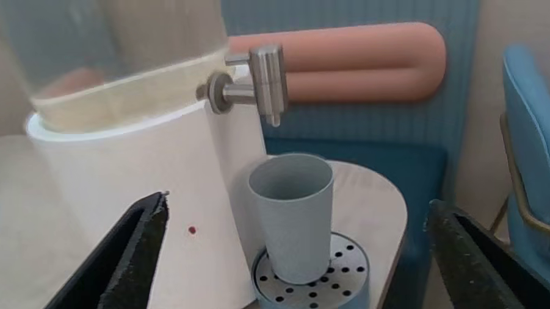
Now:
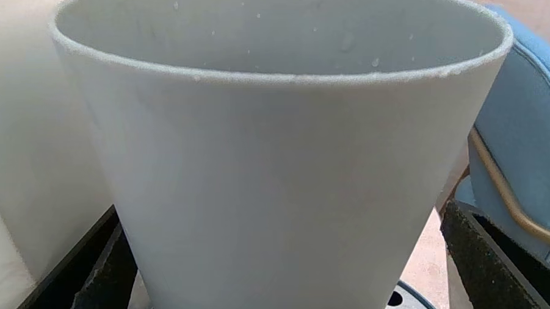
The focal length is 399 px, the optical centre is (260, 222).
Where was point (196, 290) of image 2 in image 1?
[271, 234]
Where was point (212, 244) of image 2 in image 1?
[273, 224]
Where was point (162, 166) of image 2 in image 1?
[265, 211]
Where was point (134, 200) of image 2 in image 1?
[259, 216]
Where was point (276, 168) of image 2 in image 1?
[282, 211]
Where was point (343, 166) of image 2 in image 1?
[292, 211]
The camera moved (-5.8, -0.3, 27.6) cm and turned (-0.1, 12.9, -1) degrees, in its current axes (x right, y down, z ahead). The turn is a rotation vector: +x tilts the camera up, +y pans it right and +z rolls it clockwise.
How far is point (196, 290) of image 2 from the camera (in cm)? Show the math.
Same point in image 1: (271, 234)
Lens distortion: small
With the camera's turn undone = (271, 234) rotated by (0.1, -12.9, 1) degrees = (180, 233)
Shift in y = 233 - 290 = -57 px
Pixels from centre = 233 - 222 = 11 px
Depth = (focal length * move down - pixels from centre * move ahead) / shift = (399 * (-0.3) - 11 * 27.6) / (-57) = (-119.7 - 303.6) / (-57) = -423.3 / (-57) = 7.4 cm
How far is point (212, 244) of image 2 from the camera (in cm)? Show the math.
Same point in image 1: (273, 224)
Lens distortion: small
With the camera's turn undone = (273, 224) rotated by (0.1, -12.9, 1) degrees = (182, 223)
Shift in x = 182 - 212 = -30 px
Pixels from centre = 182 - 260 = -78 px
Depth = (focal length * move right - pixels from centre * move ahead) / shift = (399 * (-5.8) - (-78) * 27.6) / (-30) = (-2314.2 - (-2152.8)) / (-30) = -161.4 / (-30) = 5.4 cm
